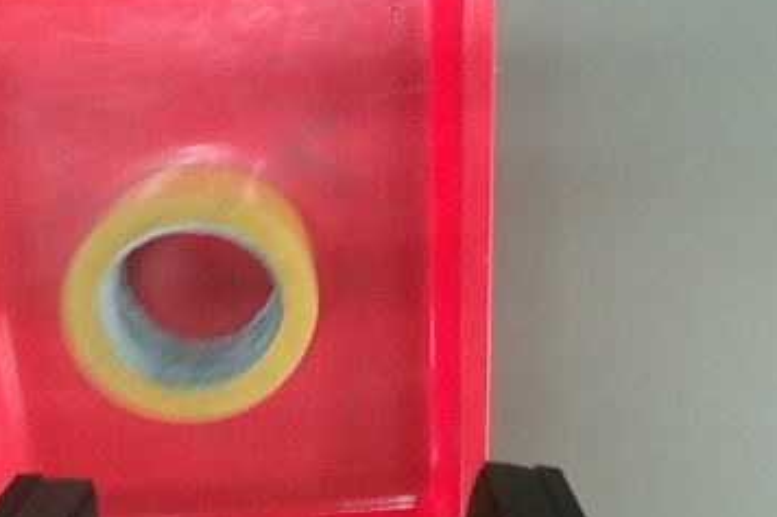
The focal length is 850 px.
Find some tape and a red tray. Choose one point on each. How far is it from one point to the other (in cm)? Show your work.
Tape: pixel (158, 374), depth ≈ 39.5 cm
Red tray: pixel (304, 57), depth ≈ 39.3 cm
Gap in the image plane ≈ 16.3 cm
Depth gap = 39.5 - 39.3 = 0.2 cm
Total distance = sqrt(gap in the image plane^2 + depth gap^2) = sqrt(16.3^2 + 0.2^2) = 16.3 cm
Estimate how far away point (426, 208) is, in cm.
41.8
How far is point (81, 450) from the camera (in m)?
0.45
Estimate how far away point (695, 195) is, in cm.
42.8
